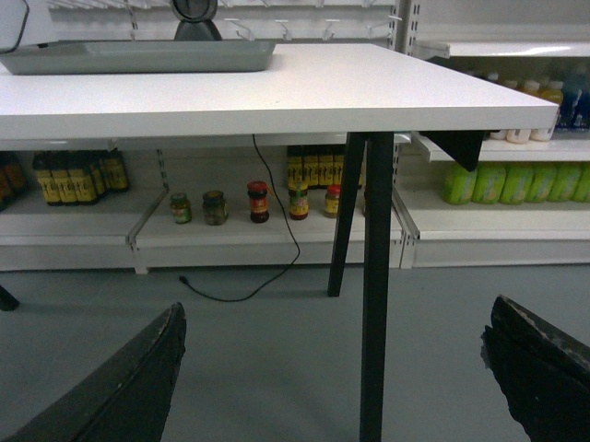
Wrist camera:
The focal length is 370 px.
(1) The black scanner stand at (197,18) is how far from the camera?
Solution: It's roughly 2.6 ft from the lens.
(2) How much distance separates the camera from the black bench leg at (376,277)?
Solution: 2.0 ft or so.
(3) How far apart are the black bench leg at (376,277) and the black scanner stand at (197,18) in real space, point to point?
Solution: Straight line: 2.2 ft.
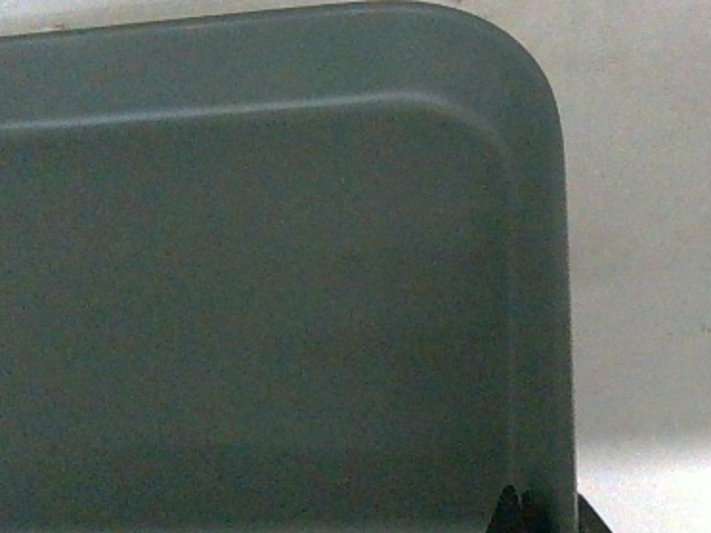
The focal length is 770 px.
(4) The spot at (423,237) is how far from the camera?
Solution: It's roughly 0.5 ft from the lens.
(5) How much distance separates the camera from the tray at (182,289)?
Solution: 0.5 ft or so.
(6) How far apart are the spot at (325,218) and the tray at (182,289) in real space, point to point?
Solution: Straight line: 0.1 ft.
